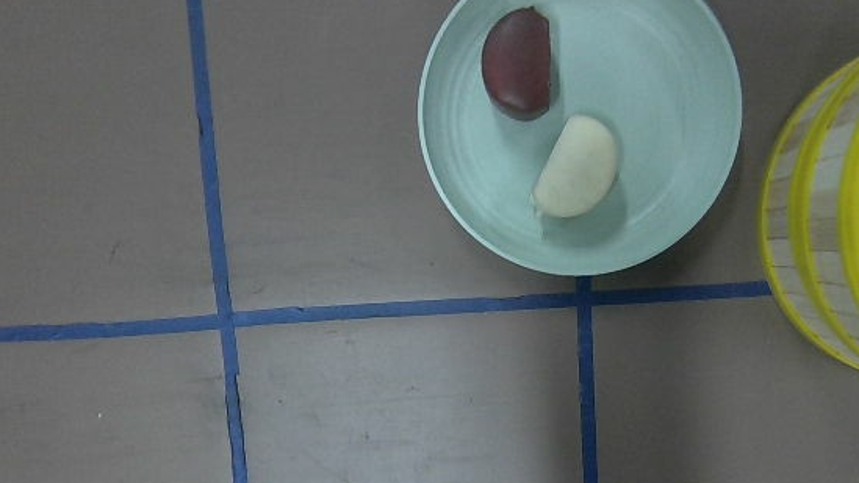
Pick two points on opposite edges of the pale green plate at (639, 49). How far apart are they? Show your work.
True size ≈ 19.8 cm
Edges: (418, 115), (740, 115)
Apparent size = 740 - 418 = 322 px
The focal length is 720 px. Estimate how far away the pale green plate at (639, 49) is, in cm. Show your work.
Depth = focal length · true size / apparent size = 720 · 19.8 / 322 = 44.3 cm
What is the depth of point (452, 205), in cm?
45.3
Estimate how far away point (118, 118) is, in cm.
47.2
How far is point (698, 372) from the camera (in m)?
0.489
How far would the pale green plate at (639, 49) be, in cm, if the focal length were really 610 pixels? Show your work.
Depth = focal length · true size / apparent size = 610 · 19.8 / 322 = 37.5 cm
